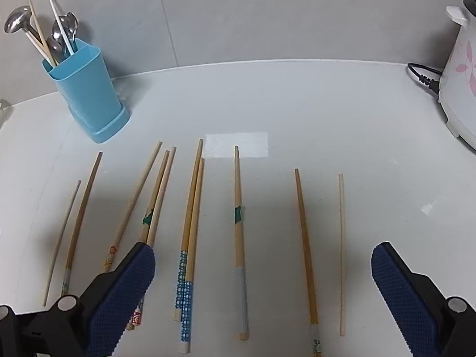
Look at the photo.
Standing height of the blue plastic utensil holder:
13.4 centimetres.
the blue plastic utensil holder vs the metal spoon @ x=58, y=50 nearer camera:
The blue plastic utensil holder.
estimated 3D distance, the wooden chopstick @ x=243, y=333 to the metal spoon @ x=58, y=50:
52.4 centimetres.
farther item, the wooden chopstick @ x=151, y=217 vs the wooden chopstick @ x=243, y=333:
The wooden chopstick @ x=151, y=217.
